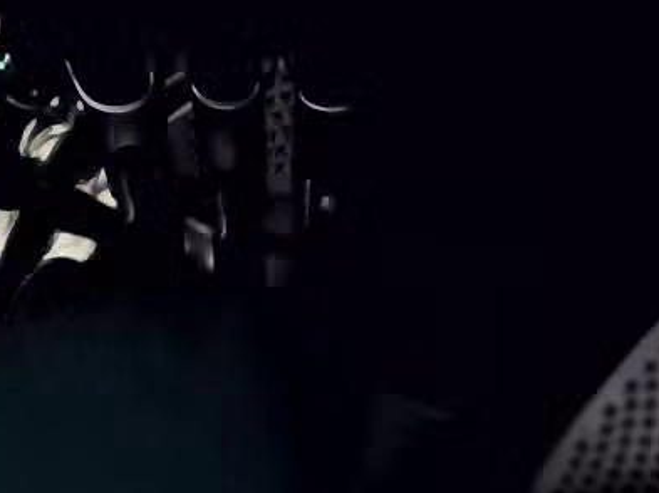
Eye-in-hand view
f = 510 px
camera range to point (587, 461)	0.075 m
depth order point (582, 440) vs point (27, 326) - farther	point (582, 440)
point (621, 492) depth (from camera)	0.073 m
